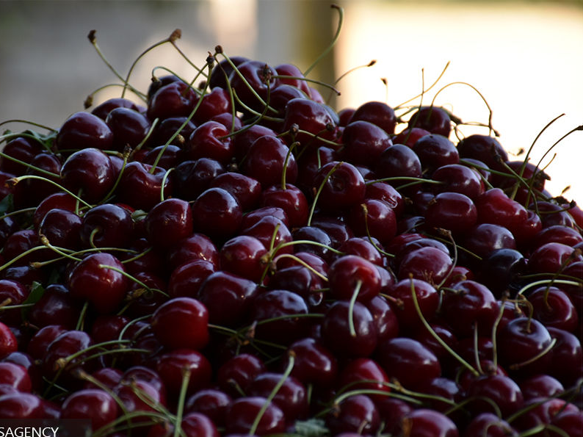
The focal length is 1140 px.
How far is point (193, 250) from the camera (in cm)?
48.2
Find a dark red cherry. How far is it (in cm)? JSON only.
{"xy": [408, 361], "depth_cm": 43.3}
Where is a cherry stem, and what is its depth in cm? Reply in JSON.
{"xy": [435, 333], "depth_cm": 45.2}
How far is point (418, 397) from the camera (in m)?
0.431
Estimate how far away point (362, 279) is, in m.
0.442
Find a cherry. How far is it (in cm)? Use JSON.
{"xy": [227, 297], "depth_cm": 45.2}
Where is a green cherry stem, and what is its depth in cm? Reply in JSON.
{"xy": [175, 430], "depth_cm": 39.1}
